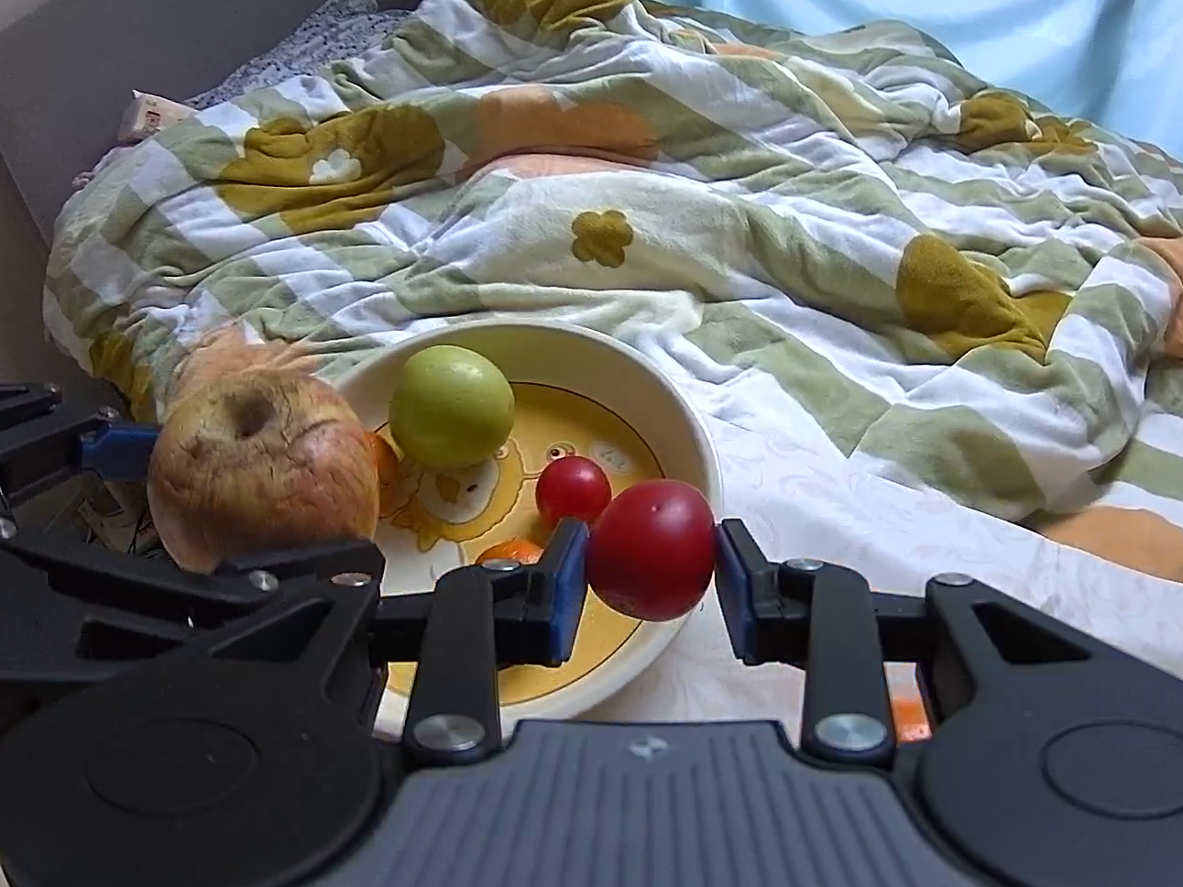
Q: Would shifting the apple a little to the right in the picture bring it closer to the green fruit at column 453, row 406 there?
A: yes
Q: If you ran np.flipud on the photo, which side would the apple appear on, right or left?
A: left
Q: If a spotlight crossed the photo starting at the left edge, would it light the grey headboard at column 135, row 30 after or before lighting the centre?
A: before
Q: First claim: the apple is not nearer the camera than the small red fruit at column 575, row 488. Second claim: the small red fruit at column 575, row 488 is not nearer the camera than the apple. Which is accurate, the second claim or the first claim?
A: the second claim
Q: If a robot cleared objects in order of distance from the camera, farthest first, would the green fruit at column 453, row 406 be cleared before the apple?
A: yes
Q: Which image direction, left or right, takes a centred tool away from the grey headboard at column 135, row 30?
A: right
